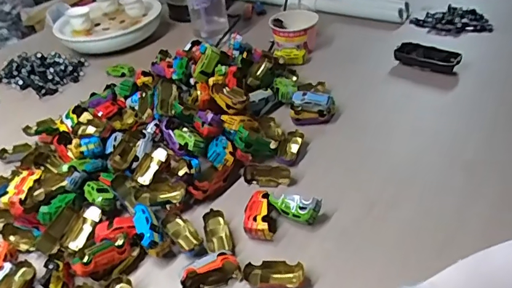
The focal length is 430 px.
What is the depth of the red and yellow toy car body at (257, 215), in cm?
53.1
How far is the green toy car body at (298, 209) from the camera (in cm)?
53.2
